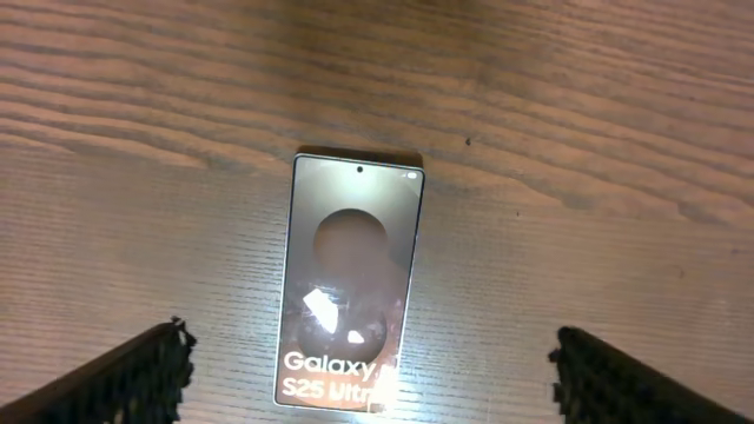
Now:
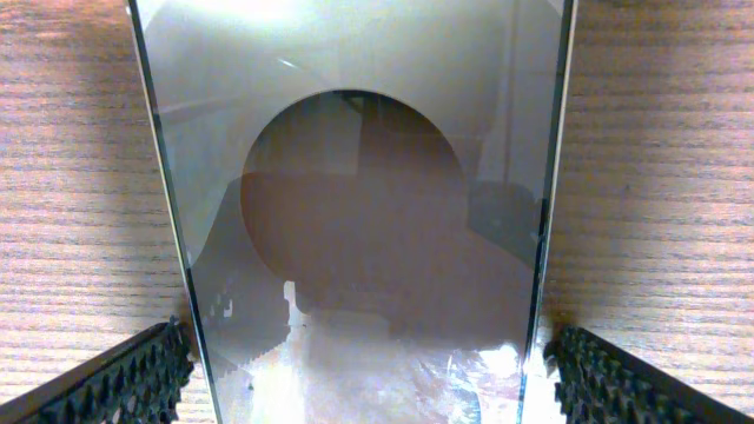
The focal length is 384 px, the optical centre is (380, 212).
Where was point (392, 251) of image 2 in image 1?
[361, 263]
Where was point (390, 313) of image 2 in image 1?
[357, 288]
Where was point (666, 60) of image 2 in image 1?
[454, 211]
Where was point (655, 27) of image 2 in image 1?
[451, 201]
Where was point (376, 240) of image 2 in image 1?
[356, 259]
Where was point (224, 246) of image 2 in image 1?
[300, 255]
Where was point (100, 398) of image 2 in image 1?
on the gripper
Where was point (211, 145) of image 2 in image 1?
[304, 219]
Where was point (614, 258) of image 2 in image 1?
[439, 275]
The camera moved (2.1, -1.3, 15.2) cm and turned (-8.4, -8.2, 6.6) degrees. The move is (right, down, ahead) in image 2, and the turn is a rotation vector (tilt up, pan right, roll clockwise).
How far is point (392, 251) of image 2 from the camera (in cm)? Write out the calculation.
Same point in image 1: (361, 263)
Lens distortion: small
Without the rotation = (361, 263) rotated by (8.4, 8.2, -6.6) degrees = (419, 205)
Shift in y = 205 - 251 = -46 px
Pixels from centre = 205 - 212 = -7 px
Depth = (focal length * move down - pixels from centre * move ahead) / shift = (384 * (-1.3) - (-7) * 15.2) / (-46) = (-499.2 - (-106.4)) / (-46) = -392.8 / (-46) = 8.5 cm
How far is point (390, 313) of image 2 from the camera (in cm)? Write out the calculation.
Same point in image 1: (357, 288)
Lens distortion: small
Without the rotation = (357, 288) rotated by (8.4, 8.2, -6.6) degrees = (418, 230)
Shift in y = 230 - 313 = -83 px
Pixels from centre = 230 - 212 = 18 px
Depth = (focal length * move down - pixels from centre * move ahead) / shift = (384 * (-1.3) - 18 * 15.2) / (-83) = (-499.2 - 273.6) / (-83) = -772.8 / (-83) = 9.3 cm
